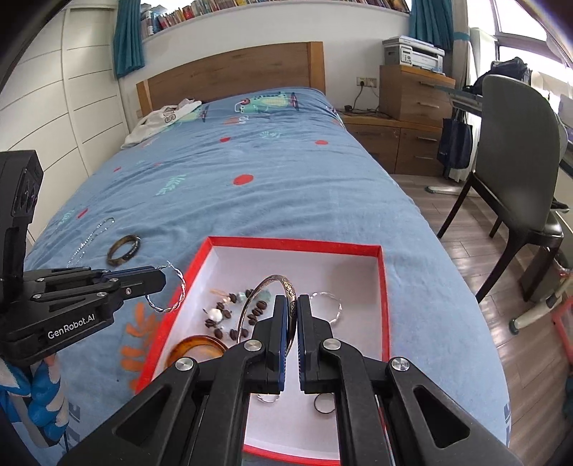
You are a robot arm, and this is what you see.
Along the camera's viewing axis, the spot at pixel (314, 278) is 0.24 meters out.
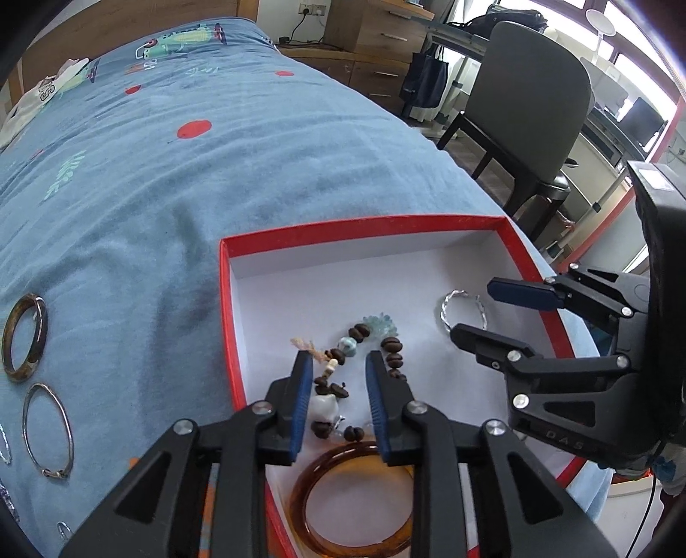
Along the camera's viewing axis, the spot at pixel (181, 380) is 0.12 meters out.
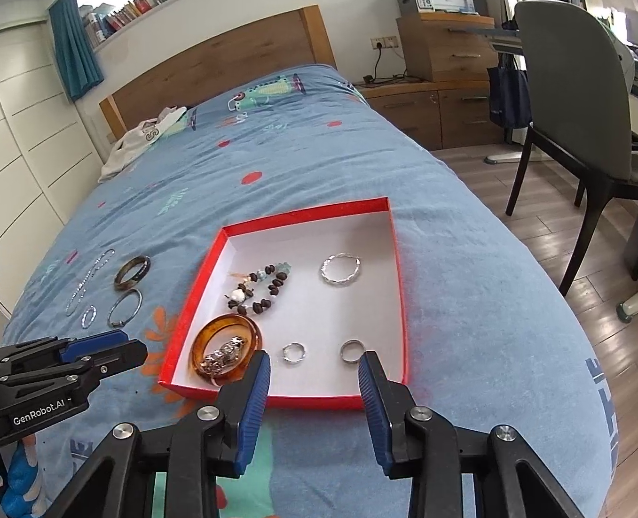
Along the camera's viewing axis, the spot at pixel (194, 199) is 0.55 meters out.
